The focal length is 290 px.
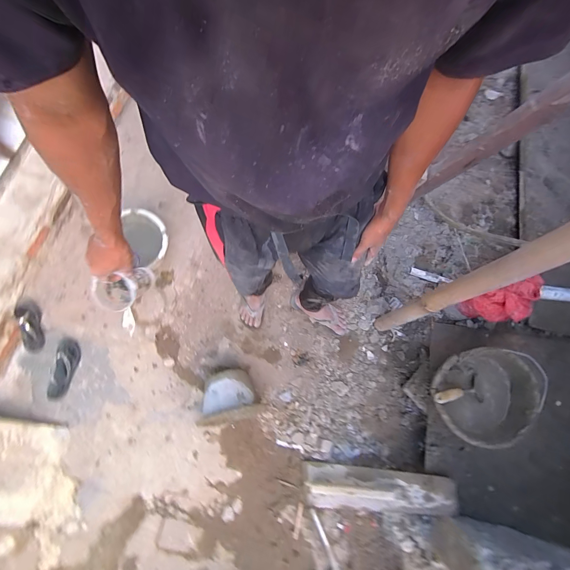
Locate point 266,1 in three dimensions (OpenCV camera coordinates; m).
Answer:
(-0.009, -0.142, 0.147)

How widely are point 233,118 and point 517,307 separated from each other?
107.1 cm

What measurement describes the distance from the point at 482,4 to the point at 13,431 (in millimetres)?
1605

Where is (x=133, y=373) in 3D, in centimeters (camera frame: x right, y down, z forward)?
(-62.8, 36.9, 121.8)

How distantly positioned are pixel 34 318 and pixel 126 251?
942 millimetres

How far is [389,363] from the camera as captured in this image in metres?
1.22

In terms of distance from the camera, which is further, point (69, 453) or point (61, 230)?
point (61, 230)

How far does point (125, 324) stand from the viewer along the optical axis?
1.21m

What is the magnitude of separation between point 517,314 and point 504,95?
64.7 cm

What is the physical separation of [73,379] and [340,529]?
118.6 cm

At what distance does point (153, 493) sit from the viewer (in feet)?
3.69

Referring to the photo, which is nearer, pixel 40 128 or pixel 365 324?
pixel 40 128

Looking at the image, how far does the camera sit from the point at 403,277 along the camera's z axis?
4.128 feet

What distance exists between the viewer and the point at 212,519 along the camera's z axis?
43.58 inches

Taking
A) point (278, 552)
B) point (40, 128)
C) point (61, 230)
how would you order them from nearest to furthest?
point (40, 128), point (278, 552), point (61, 230)

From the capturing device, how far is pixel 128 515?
43.19 inches

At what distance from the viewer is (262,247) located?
612mm

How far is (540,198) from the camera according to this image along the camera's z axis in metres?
1.27

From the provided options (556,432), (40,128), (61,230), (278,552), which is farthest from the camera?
(61,230)

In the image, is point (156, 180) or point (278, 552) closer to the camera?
point (278, 552)

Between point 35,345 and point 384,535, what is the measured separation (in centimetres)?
153.8

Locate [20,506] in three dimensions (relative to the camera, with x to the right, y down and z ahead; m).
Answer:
(-0.960, 0.801, 1.063)

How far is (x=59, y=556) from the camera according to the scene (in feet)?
3.45
